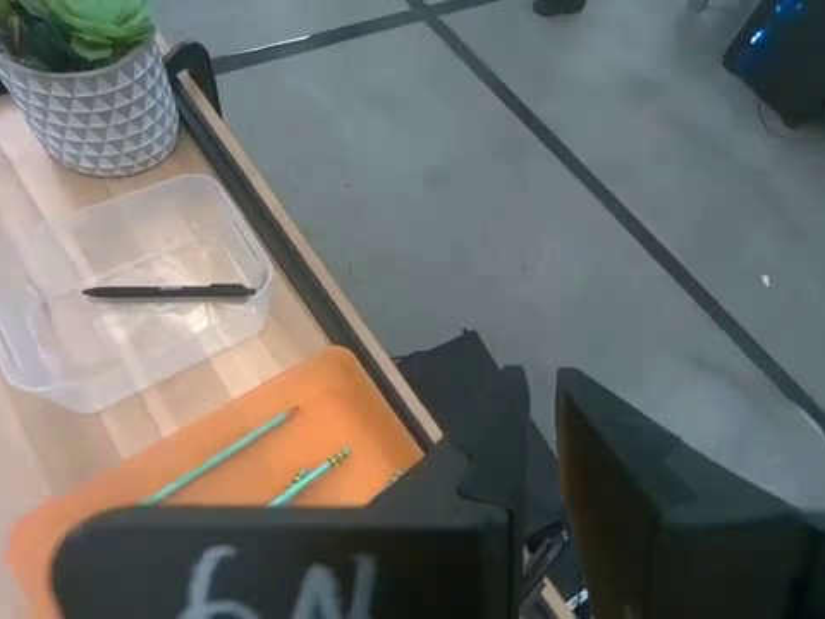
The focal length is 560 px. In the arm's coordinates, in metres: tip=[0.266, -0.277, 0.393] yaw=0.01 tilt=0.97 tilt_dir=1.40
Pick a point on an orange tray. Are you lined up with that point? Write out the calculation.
Orange tray: at (342, 418)
Where the gripper would land if it went straight down: (363, 604)
Gap right in the picture ~ -0.035 m
Gap up in the picture ~ 0.144 m
Picture right, in the arm's axes = (cos(yaw), sin(yaw)) = (cos(0.01), sin(0.01)) = (1.000, 0.010)
Picture up, in the arm's axes = (-sin(yaw), cos(yaw)) = (-0.010, 1.000)
Move = gap right * picture right + gap up * picture up = -0.035 * (1.000, 0.010) + 0.144 * (-0.010, 1.000) = (-0.036, 0.144) m
Target = tip + move = (0.266, -0.277) + (-0.036, 0.144) = (0.230, -0.133) m
Length of the move = sqrt((-0.036)**2 + 0.144**2) = 0.148 m
Lined up (within 0.02 m)? 0.148 >= 0.02, so no
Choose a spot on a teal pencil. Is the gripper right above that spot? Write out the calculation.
Teal pencil: at (281, 418)
Where the gripper would land if it went straight down: (363, 604)
Gap right in the picture ~ -0.087 m
Gap up in the picture ~ 0.140 m
Picture right, in the arm's axes = (cos(yaw), sin(yaw)) = (cos(0.01), sin(0.01)) = (1.000, 0.010)
Picture up, in the arm's axes = (-sin(yaw), cos(yaw)) = (-0.010, 1.000)
Move = gap right * picture right + gap up * picture up = -0.087 * (1.000, 0.010) + 0.140 * (-0.010, 1.000) = (-0.088, 0.139) m
Target = tip + move = (0.266, -0.277) + (-0.088, 0.139) = (0.178, -0.138) m
Length of the move = sqrt((-0.088)**2 + 0.139**2) = 0.165 m
Lined up (within 0.02 m)? 0.165 >= 0.02, so no
